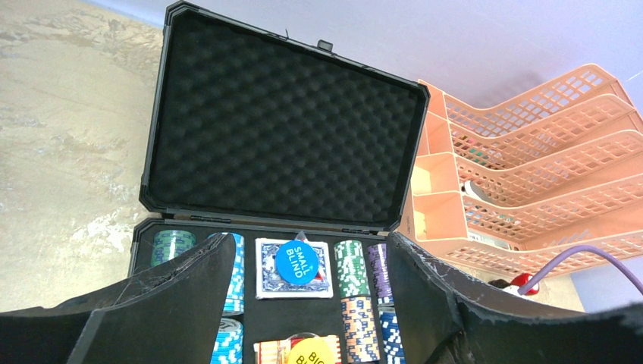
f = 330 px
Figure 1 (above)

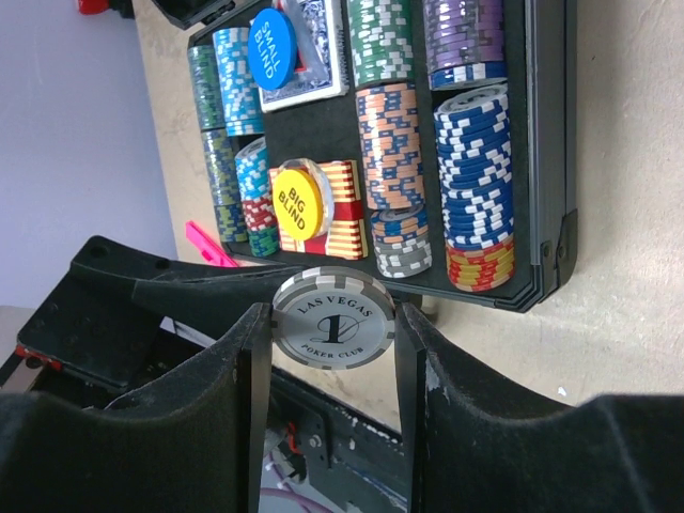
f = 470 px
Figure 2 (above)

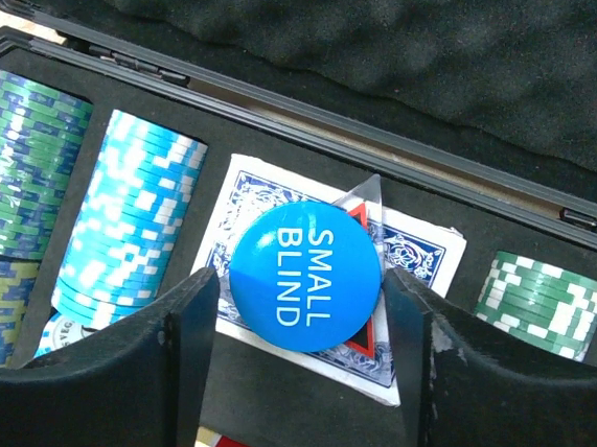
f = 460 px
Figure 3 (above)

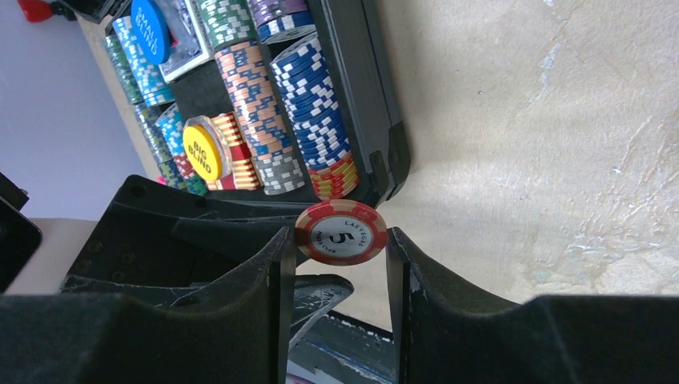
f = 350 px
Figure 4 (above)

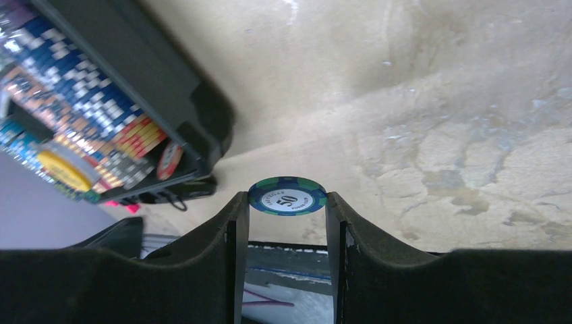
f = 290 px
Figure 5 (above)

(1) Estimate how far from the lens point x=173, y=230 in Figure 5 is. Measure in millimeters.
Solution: 534mm
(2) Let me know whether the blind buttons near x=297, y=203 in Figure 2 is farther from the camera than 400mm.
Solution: no
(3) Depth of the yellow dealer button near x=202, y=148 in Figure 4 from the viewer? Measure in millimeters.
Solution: 287mm
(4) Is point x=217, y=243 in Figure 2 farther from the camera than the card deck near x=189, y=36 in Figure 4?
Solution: yes
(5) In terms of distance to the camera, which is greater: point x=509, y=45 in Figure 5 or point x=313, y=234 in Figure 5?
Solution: point x=313, y=234 in Figure 5
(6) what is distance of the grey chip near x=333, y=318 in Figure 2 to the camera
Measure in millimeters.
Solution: 148mm
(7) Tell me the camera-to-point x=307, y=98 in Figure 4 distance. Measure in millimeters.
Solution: 202mm
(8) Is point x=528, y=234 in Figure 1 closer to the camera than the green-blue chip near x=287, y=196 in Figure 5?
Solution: no
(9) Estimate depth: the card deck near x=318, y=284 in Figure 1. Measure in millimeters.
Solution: 370mm
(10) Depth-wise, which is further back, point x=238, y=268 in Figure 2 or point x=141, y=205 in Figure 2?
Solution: point x=141, y=205 in Figure 2
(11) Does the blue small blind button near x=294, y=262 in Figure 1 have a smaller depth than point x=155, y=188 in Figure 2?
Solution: yes
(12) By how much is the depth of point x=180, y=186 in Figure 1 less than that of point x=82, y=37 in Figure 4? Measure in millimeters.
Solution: 245mm
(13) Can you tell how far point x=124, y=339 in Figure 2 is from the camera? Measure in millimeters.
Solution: 214mm
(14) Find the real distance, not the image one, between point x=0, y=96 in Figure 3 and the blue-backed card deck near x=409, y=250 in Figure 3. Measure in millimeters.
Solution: 162mm
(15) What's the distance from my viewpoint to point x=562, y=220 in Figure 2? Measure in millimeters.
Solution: 237mm
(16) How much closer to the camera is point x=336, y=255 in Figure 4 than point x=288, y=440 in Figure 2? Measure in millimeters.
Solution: 392mm
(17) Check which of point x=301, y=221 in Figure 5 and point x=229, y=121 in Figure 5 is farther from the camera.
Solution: point x=301, y=221 in Figure 5
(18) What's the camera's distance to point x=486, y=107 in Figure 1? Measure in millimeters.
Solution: 752mm
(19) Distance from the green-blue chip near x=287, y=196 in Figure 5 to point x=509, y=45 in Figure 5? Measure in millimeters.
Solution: 116mm
